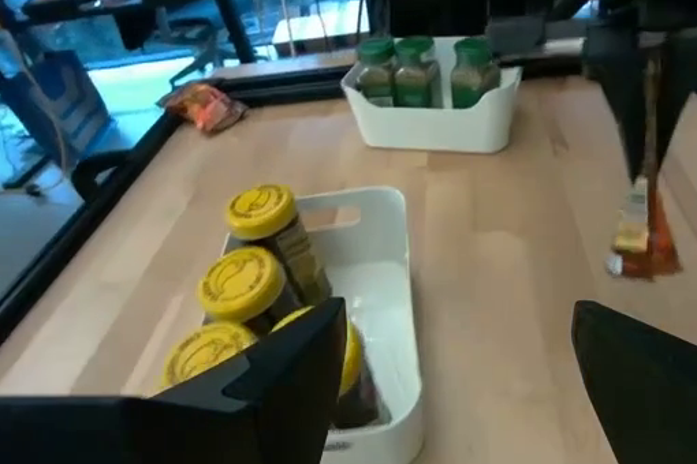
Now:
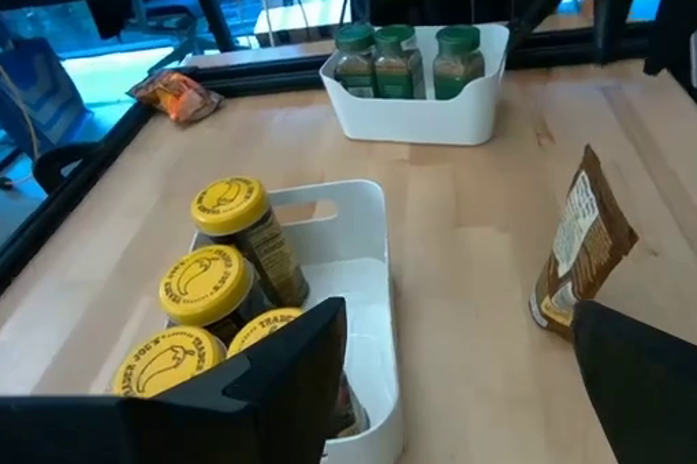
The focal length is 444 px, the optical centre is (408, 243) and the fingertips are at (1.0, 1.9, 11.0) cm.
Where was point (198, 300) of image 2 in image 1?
[235, 298]
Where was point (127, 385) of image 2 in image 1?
[173, 374]
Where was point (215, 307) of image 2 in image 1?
[250, 305]
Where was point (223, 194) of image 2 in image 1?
[255, 200]
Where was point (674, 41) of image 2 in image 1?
[688, 51]
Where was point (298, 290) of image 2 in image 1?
[323, 290]
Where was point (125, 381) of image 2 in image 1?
[170, 370]
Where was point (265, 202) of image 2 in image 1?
[293, 208]
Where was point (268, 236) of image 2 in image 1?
[296, 240]
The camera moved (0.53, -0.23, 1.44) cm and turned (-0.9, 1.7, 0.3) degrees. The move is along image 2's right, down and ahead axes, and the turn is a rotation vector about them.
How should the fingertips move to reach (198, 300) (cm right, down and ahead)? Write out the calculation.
Same point in image 1: (235, 298)
Lens distortion: small
With the camera's turn undone = (235, 298) rotated by (0.9, -1.7, -0.3) degrees = (220, 293)
Parallax in x = 220 - 198 = 22 px
Pixels from centre = 220 - 408 = -188 px
Depth = (focal length * move right - pixels from centre * move ahead) / parallax = (444 * 0.53 - (-188) * 1.44) / 22 = (235.32 - (-270.72)) / 22 = 506.04 / 22 = 23.0 cm
Right of the camera = (x - centre x) * depth / focal length = (198 - 408) * 23.0 / 444 = -10.9 cm
Down from the camera = (y - centre y) * depth / focal length = (300 - 243) * 23.0 / 444 = 3.0 cm
From the fingertips = (right, down, depth) - fingertips = (-10.9, 3.0, 23.0) - (1.0, 1.9, 11.0) = (-11.9, 1.1, 12.0) cm
Between the fingers? no
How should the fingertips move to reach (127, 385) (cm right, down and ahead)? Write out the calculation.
Same point in image 1: (173, 374)
Lens distortion: small
With the camera's turn undone = (173, 374) rotated by (0.9, -1.7, -0.3) degrees = (158, 370)
Parallax in x = 158 - 127 = 31 px
Pixels from centre = 158 - 408 = -250 px
Depth = (focal length * move right - pixels from centre * move ahead) / parallax = (444 * 0.53 - (-250) * 1.44) / 31 = (235.32 - (-360)) / 31 = 595.32 / 31 = 19.2 cm
Right of the camera ~ -12.3 cm
Down from the camera ~ 6.2 cm
From the fingertips = (right, down, depth) - fingertips = (-12.3, 6.2, 19.2) - (1.0, 1.9, 11.0) = (-13.3, 4.3, 8.2) cm
Between the fingers? no
